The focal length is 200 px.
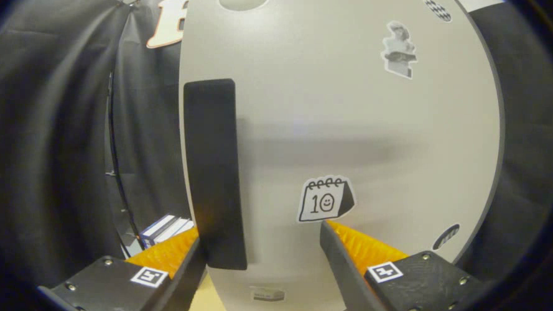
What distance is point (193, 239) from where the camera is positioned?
0.118 meters

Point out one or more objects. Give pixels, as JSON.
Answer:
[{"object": "white cabinet door", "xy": [338, 120]}, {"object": "black upright handle", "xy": [214, 172]}]

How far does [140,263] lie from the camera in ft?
0.258

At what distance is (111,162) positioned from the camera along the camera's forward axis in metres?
0.612

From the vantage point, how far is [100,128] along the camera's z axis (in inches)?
20.77

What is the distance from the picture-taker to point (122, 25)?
481 mm

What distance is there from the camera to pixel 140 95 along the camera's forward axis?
59.5 cm

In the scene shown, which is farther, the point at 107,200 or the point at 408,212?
the point at 107,200

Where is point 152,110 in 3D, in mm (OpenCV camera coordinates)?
(-439, -180, 613)

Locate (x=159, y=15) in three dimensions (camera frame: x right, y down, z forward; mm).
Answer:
(-467, -645, 525)

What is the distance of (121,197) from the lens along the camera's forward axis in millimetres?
646

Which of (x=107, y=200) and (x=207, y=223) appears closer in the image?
(x=207, y=223)

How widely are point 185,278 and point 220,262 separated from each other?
0.044 meters

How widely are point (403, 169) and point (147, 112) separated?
2.484ft

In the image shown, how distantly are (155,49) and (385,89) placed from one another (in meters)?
0.791

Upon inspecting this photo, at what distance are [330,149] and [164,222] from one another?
58.0 centimetres

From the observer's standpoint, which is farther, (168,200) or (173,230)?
(168,200)

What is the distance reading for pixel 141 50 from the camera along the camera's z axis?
0.556m
